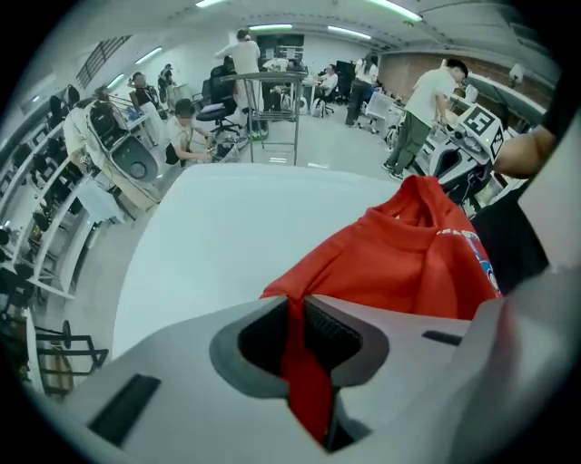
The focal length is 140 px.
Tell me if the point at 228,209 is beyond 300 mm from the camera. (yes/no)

No

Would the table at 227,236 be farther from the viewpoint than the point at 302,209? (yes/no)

No

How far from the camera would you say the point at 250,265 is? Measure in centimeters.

It's roughly 15 cm from the lens.

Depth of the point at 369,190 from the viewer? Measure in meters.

The depth is 0.23 m.

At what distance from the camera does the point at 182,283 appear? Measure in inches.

About 5 in from the camera.

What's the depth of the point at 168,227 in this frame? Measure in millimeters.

Approximately 167 mm.

